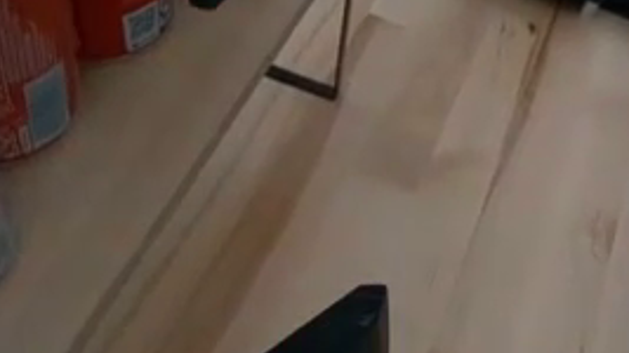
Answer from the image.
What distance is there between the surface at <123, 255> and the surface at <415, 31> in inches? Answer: approx. 14.7 inches
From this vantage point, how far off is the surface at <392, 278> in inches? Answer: approx. 18.4 inches
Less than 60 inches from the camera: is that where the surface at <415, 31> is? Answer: yes
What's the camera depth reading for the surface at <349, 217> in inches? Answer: approx. 19.4 inches
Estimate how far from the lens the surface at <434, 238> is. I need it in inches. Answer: approx. 19.2 inches
